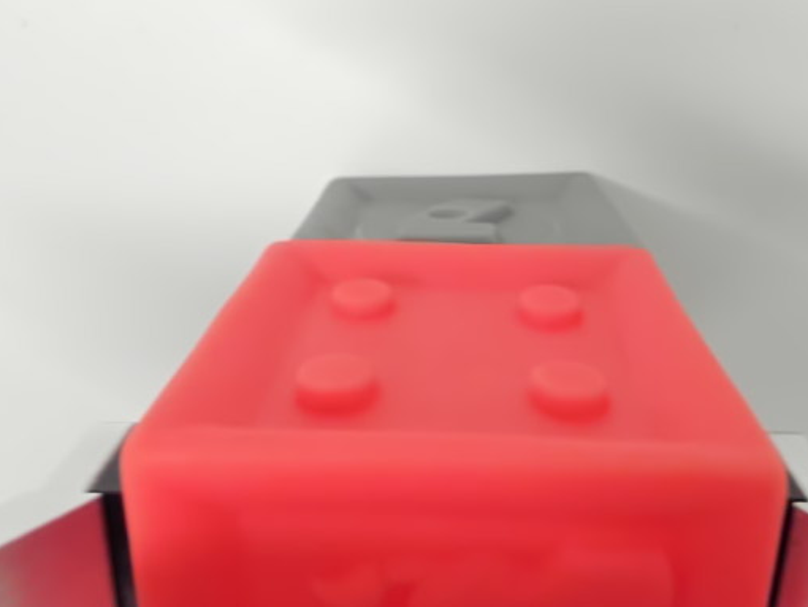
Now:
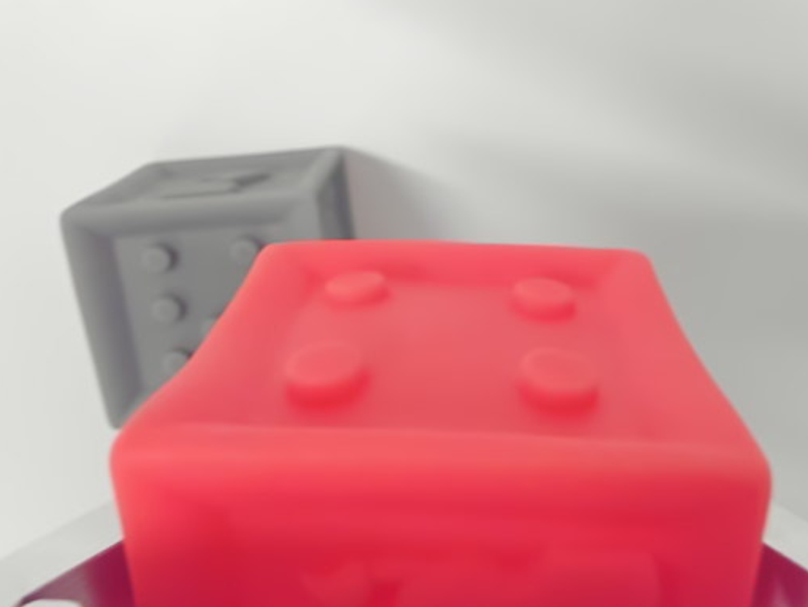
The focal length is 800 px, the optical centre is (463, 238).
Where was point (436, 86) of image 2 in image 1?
[734, 100]
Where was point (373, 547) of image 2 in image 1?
moved
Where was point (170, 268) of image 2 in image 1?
hidden
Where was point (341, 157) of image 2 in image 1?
[594, 187]
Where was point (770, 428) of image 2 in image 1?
out of view
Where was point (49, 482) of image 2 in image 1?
hidden
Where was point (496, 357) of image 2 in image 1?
moved
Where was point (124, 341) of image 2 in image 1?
hidden
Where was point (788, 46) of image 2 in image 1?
out of view
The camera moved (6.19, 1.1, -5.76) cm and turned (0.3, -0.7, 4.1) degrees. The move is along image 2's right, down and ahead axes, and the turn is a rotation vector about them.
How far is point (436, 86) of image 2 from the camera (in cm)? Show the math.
Match in image 1: (734, 100)
Lens distortion: small
Without the rotation = (734, 100) rotated by (-0.3, 0.7, -4.1) degrees = (734, 84)
Disparity in x = 734 − 436 = 298 px
Pixels from centre = 734 − 463 = 271 px
Depth = (focal length × move right − pixels from centre × move ahead) ÷ disparity = (800 × 6.19 − 271 × (-5.76)) ÷ 298 = (4952 − (-1560.96)) ÷ 298 = 6512.96 ÷ 298 = 21.9 cm
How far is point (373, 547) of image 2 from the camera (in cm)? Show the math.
Match in image 1: it moved, so can't triangulate
Depth by eye ≈ 7.1 cm
